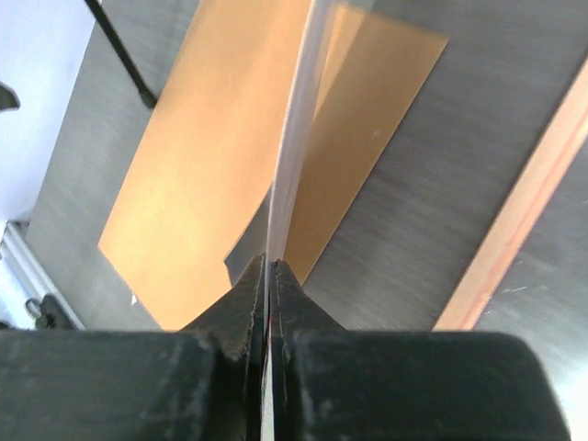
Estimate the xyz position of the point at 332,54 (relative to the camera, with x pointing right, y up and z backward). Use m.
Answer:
(0.035, 0.155, -0.372)

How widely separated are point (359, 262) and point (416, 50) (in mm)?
183

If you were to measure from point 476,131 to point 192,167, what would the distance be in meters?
0.304

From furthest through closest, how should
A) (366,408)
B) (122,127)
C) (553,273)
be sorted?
(122,127) → (553,273) → (366,408)

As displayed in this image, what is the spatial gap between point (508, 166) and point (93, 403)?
0.318 m

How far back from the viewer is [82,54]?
628 mm

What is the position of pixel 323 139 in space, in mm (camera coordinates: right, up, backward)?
(27, 76, -372)

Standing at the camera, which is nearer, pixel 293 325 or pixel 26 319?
pixel 293 325

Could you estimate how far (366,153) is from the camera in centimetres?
34.9

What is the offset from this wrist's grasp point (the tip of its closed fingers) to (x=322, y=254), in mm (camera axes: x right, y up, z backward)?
(35, -14, -220)

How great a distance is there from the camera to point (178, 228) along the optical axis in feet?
1.546

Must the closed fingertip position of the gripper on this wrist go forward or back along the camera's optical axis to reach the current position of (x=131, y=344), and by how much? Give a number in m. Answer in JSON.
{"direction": "back", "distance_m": 0.116}

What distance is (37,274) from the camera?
656mm

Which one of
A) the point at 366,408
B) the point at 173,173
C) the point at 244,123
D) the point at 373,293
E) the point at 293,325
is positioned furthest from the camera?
the point at 173,173

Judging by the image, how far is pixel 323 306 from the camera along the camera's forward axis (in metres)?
0.365

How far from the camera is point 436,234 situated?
31.7 cm

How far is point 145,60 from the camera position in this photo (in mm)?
529

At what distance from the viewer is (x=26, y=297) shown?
26.38 inches

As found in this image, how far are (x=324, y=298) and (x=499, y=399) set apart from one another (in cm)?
33.9

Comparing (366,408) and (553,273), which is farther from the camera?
(553,273)

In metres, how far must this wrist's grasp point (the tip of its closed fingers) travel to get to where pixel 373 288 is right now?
0.211

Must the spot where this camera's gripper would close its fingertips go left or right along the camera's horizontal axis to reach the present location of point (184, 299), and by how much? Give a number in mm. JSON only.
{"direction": "left", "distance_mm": 119}

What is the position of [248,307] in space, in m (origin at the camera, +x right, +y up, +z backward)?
(-0.011, -0.021, -0.095)

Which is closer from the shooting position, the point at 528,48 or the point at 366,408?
the point at 366,408

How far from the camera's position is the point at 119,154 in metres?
0.548

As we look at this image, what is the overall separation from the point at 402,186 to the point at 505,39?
0.428ft

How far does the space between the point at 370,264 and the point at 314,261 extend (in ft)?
0.175
